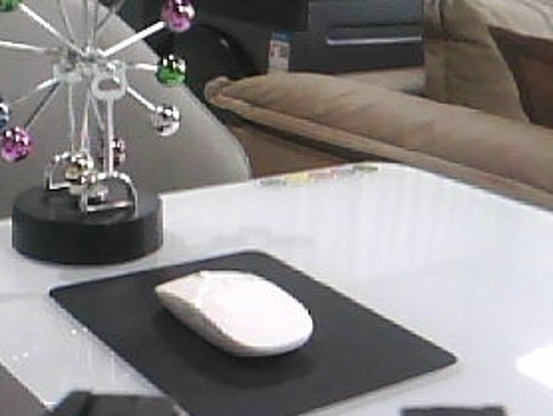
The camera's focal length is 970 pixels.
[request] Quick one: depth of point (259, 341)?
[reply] Estimated at 528 millimetres.
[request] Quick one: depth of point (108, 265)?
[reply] Estimated at 674 millimetres.
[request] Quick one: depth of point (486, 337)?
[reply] Estimated at 595 millimetres.
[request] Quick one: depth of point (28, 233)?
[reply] Estimated at 677 millimetres.
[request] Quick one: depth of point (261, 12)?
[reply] Estimated at 1973 millimetres.
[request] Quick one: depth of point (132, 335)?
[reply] Estimated at 564 millimetres.
